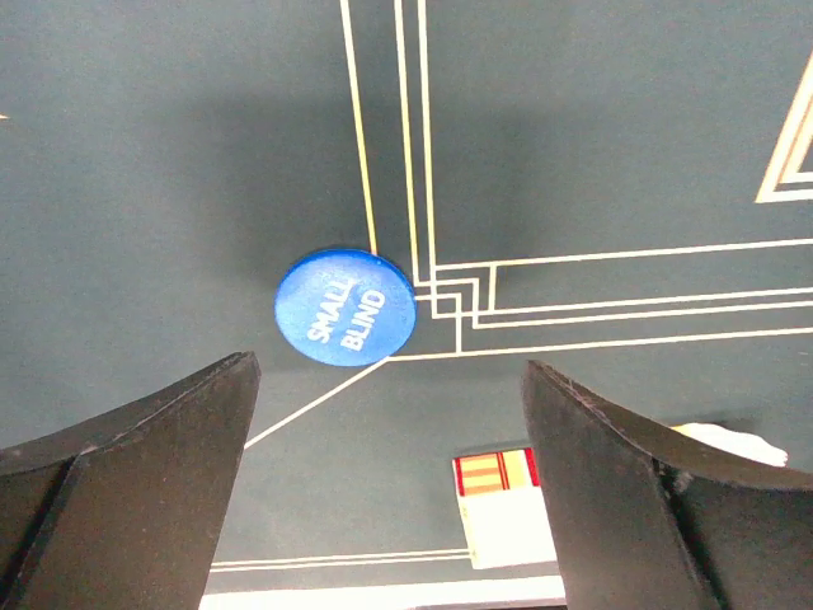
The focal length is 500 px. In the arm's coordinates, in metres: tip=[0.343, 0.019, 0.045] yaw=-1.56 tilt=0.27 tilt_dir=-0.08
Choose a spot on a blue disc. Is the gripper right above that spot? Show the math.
Blue disc: pixel (344, 309)
Where the gripper would land: (388, 310)
Error right in the picture ≈ -0.015 m
Error up in the picture ≈ 0.000 m
Picture right, in the arm's axes = (cos(yaw), sin(yaw)) = (cos(-1.56), sin(-1.56)) = (0.011, -1.000)
Picture up, in the arm's axes = (-sin(yaw), cos(yaw)) = (1.000, 0.011)
Move = error right × picture right + error up × picture up = -0.015 × (0.011, -1.000) + 0.000 × (1.000, 0.011) = (0.000, 0.015) m
New position = tip + move = (0.343, 0.019) + (0.000, 0.015) = (0.343, 0.034) m
Length of the move = √(0.000² + 0.015²) = 0.015 m
Lined up (within 0.02 m)? 0.015 < 0.02, so yes
